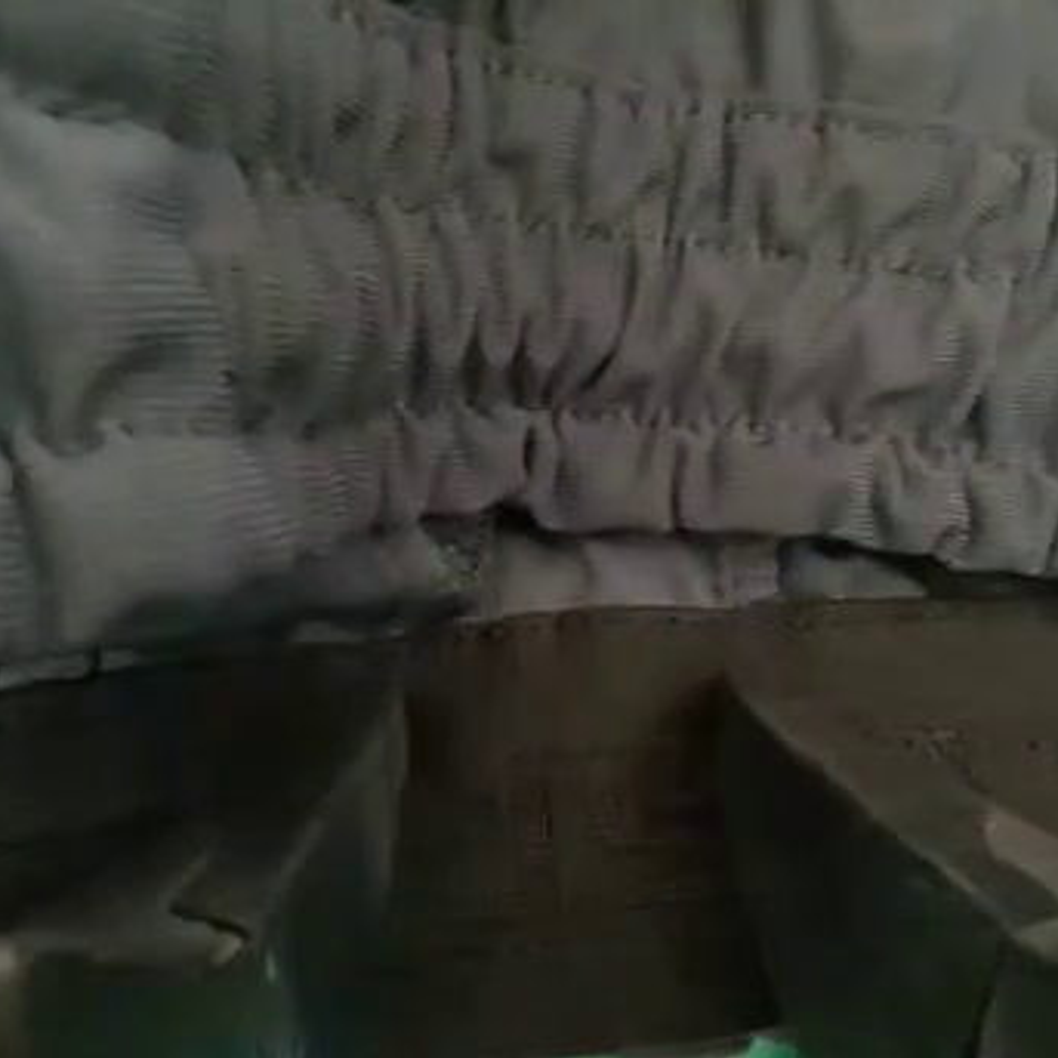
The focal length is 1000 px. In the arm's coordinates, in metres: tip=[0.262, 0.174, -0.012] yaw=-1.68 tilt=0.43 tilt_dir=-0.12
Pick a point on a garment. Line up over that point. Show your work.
Garment: at (35, 309)
Going straight down, the gripper lands at: (578, 728)
Gap right in the picture ≈ -0.048 m
Gap up in the picture ≈ 0.037 m
Picture right, in the arm's axes = (cos(yaw), sin(yaw)) = (cos(-1.68), sin(-1.68)) = (-0.109, -0.994)
Picture up, in the arm's axes = (-sin(yaw), cos(yaw)) = (0.994, -0.109)
Move = gap right × picture right + gap up × picture up = -0.048 × (-0.109, -0.994) + 0.037 × (0.994, -0.109) = (0.042, 0.044) m
Goal = tip + move = (0.262, 0.174) + (0.042, 0.044) = (0.304, 0.218) m
Distance to move = √(0.042² + 0.044²) = 0.061 m
Lined up before moving (within 0.02 m)? 0.061 ≥ 0.02, so no
